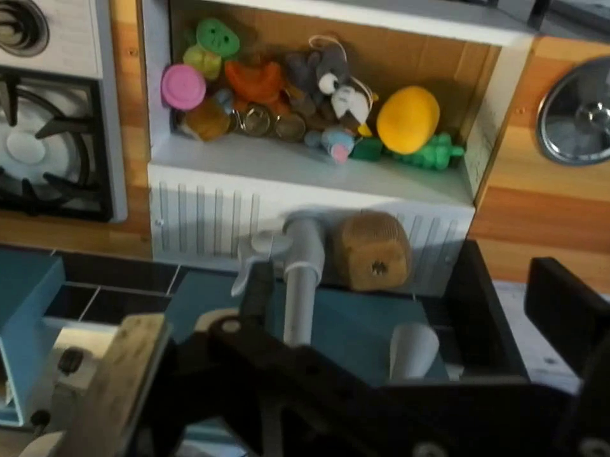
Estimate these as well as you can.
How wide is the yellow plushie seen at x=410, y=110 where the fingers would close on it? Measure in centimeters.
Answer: 6.5 cm
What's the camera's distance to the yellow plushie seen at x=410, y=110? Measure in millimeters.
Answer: 456 mm
